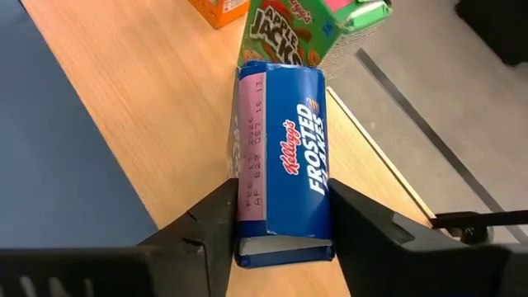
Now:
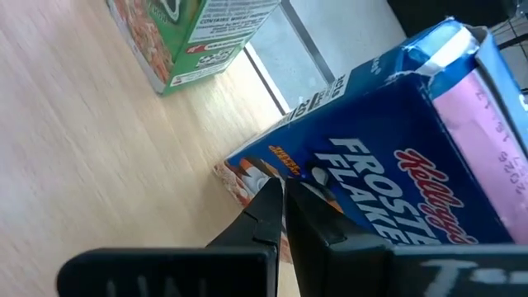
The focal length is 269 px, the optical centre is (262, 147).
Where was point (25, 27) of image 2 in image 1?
[210, 93]
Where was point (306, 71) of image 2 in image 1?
[376, 98]
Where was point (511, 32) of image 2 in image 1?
out of view
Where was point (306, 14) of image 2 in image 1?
[370, 45]
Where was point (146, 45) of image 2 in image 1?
hidden
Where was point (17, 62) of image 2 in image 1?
[208, 111]
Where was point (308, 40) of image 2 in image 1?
[375, 68]
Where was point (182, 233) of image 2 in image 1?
hidden
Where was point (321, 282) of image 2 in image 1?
on the gripper
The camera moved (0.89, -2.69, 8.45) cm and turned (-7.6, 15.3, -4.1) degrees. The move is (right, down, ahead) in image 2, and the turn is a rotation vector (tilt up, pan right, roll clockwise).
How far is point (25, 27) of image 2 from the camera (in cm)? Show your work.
In image 1: (210, 93)
Lens distortion: small
Without the rotation = (210, 93) rotated by (7.6, -15.3, 4.1) degrees = (132, 40)
Shift in x = 132 − 25 = 107 px
Pixels from centre = 132 − 262 = -130 px
Depth = (focal length × move right − pixels from centre × move ahead) / shift = (269 × 0.89 − (-130) × 8.45) / 107 = (239.41 − (-1098.5)) / 107 = 1337.91 / 107 = 12.5 cm
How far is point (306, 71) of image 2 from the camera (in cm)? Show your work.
In image 1: (376, 98)
Lens distortion: small
Without the rotation = (376, 98) rotated by (7.6, -15.3, 4.1) degrees = (305, 71)
Shift in x = 305 − 306 = -1 px, too small to triangulate
Depth ≈ 139.3 cm
